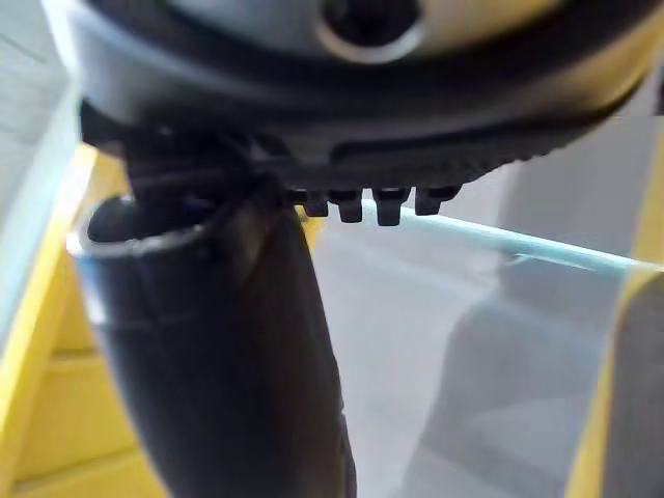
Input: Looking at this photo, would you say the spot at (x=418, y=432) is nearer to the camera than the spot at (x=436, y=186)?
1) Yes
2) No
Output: 2
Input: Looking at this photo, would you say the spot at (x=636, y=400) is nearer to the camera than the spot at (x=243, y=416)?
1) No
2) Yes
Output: 1
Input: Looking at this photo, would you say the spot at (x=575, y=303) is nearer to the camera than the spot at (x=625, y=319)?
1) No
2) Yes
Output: 1
